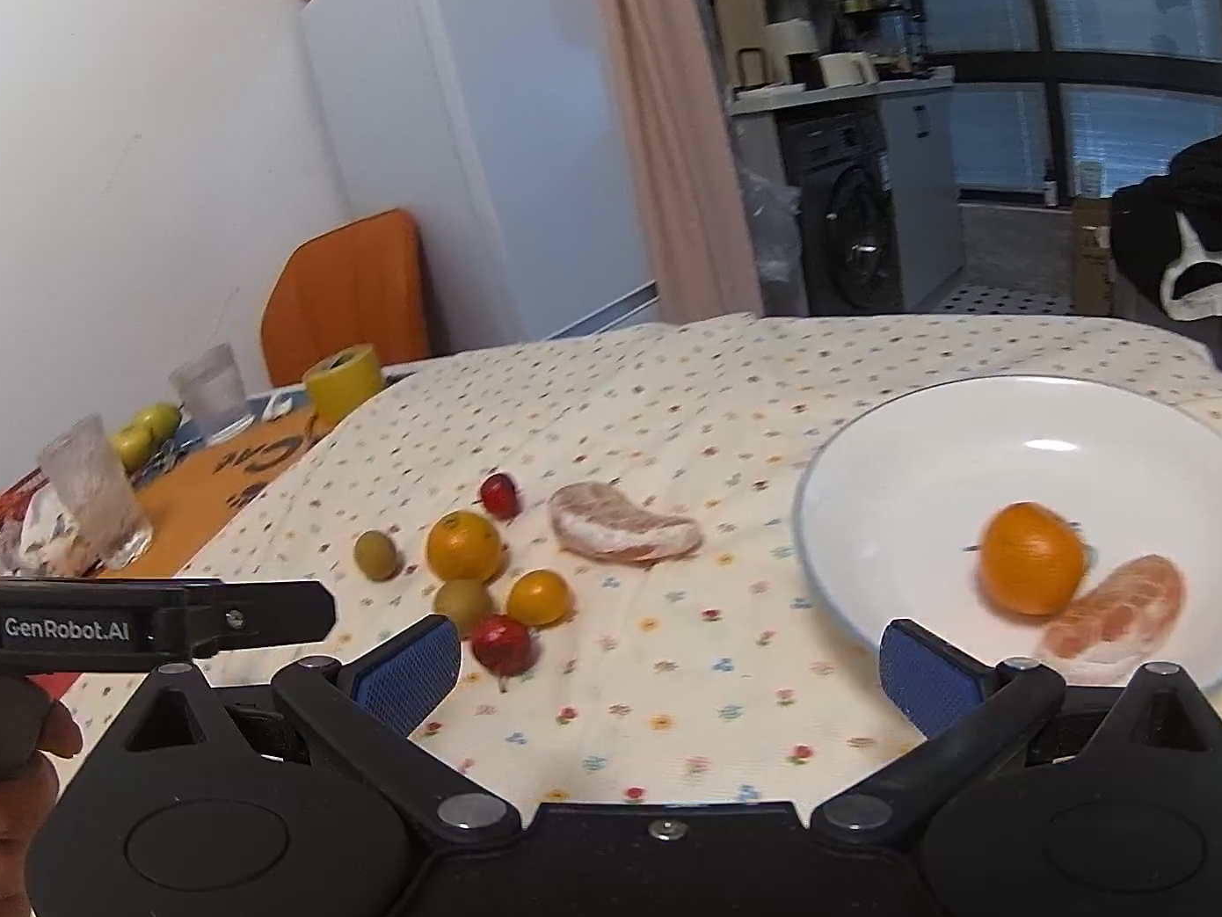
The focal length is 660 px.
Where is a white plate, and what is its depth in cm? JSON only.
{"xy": [894, 501], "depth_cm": 27.6}
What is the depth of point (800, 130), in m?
1.51
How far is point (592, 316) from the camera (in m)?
1.19
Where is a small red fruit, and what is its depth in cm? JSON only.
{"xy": [504, 644], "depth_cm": 24.8}
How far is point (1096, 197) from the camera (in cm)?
195.6
